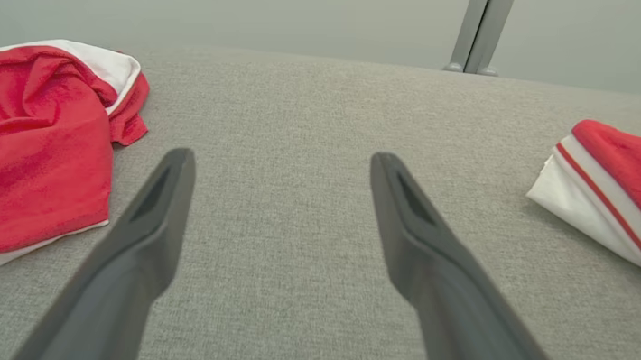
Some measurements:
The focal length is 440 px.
what is distance of point (430, 175) to the camera
approx. 31.6 cm
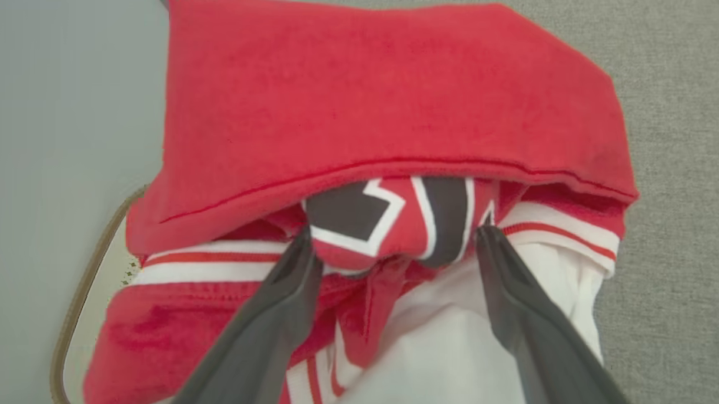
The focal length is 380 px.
what is distance of the garment at (390, 105) to the camera
approx. 9.8 cm
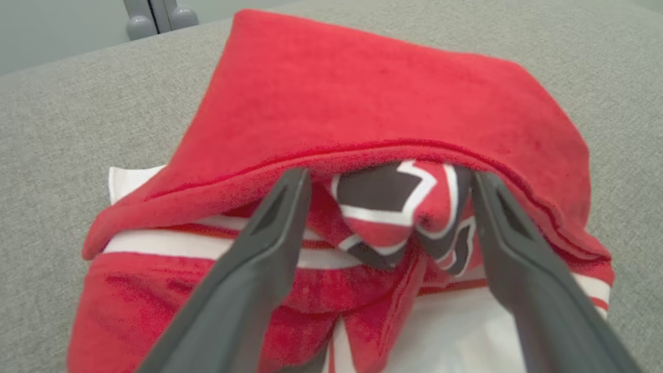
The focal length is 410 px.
what is distance of point (371, 176) to the camera
approx. 10.6 cm
